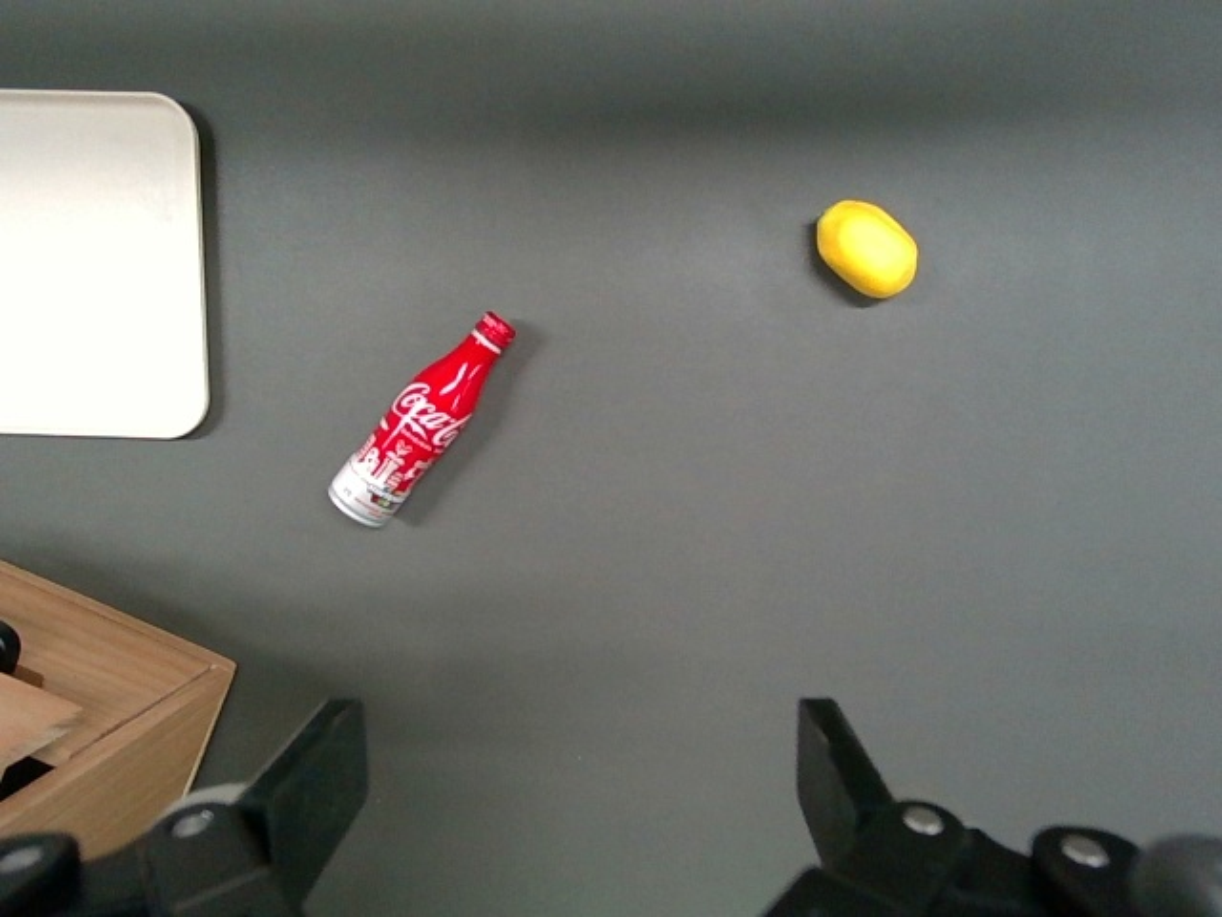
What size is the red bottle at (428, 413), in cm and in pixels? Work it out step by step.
True span ≈ 19.4 cm
Endpoints: (348, 514), (504, 321)
Span in the image = sqrt((504 - 348)^2 + (514 - 321)^2) = 248 px
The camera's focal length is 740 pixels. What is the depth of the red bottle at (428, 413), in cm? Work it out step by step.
Depth = focal length * true span / span in the image = 740 * 19.4 / 248 = 57.9 cm
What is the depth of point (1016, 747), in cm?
61.7
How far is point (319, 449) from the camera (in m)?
0.600
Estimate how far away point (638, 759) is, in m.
0.627
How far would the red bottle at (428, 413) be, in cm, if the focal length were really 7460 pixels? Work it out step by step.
Depth = focal length * true span / span in the image = 7460 * 19.4 / 248 = 583.6 cm
